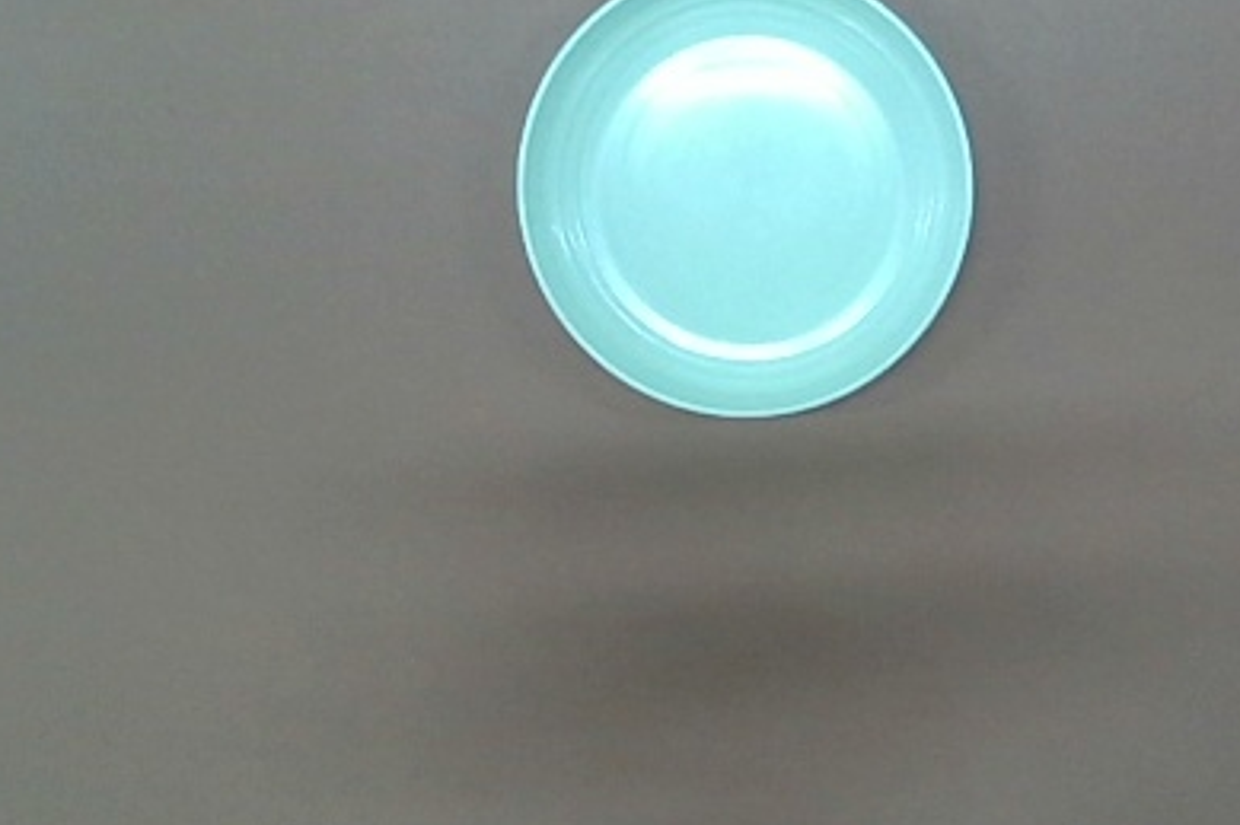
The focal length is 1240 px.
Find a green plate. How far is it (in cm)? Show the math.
Location: (741, 157)
Opposite edges: (521, 187), (970, 187)
Span in pixels = 970 − 521 = 449 px
True span ≈ 19.5 cm
Distance from the camera = focal length × true span / span in pixels = 1240 × 19.5 / 449 = 53.9 cm
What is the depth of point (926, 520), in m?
0.585
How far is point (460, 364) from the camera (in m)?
0.574
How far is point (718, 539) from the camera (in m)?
0.589
